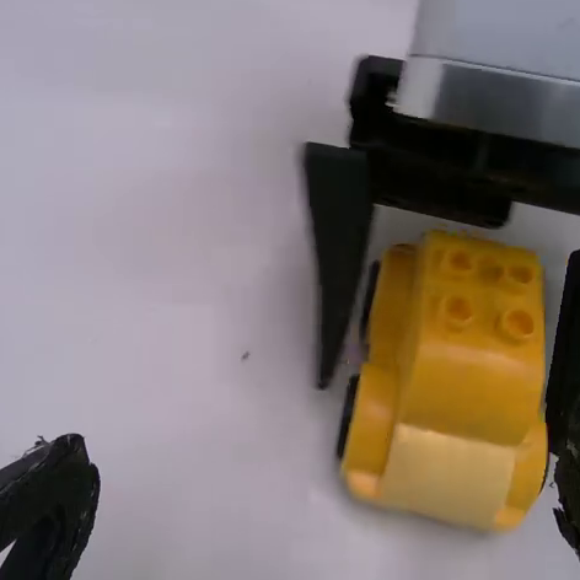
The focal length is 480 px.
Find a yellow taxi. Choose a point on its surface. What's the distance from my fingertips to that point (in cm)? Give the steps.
Where the fingertips would meet: pixel (322, 463), depth ~ 9.5 cm
Yellow taxi: pixel (470, 388), depth ~ 12.0 cm
Ahead = object depth - fingertip depth = 12.0 - 9.5 = 2.5 cm
Right of the fingertips ~ 3.7 cm
Down from the fingertips ~ -1.0 cm
Total distance = sqrt(ahead**2 + right**2 + down**2) = sqrt(2.5**2 + 3.7**2 + (-1.0)**2) = 4.6 cm
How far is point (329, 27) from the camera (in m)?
0.311
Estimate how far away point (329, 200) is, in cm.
14.0
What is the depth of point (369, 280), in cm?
18.0
